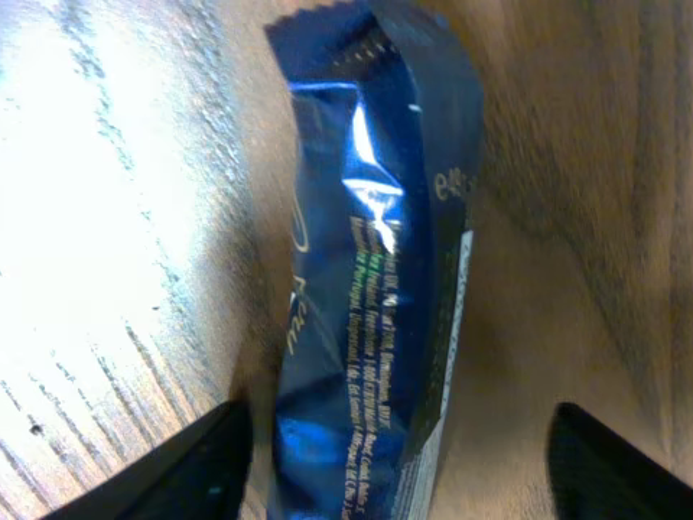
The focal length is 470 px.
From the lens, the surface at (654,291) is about 9.8 cm away.
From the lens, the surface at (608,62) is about 8.1 cm away.
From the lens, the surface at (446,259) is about 6.8 cm away.
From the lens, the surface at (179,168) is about 8.0 cm away.
